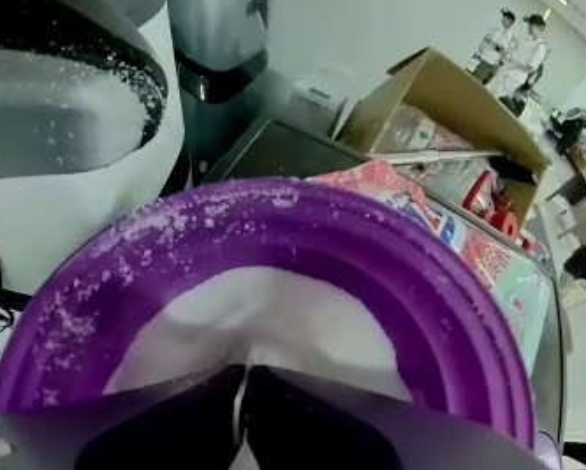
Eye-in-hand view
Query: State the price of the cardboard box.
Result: Can't tell from the photo.
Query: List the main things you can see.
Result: A round tub holding white granular material, an open cardboard box with plastic items, a machine with a rounded opening, and two people in the background.
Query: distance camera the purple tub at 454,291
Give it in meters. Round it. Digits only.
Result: 0.10
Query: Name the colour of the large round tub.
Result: Purple.
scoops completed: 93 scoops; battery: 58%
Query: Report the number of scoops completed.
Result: 93 scoops.
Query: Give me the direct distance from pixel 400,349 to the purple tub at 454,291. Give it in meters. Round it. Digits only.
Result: 0.05
